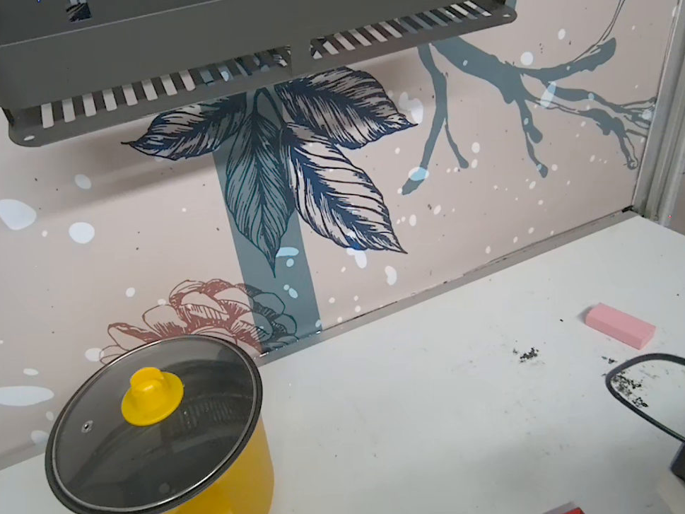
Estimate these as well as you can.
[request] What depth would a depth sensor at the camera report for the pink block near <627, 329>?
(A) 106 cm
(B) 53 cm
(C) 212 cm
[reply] B
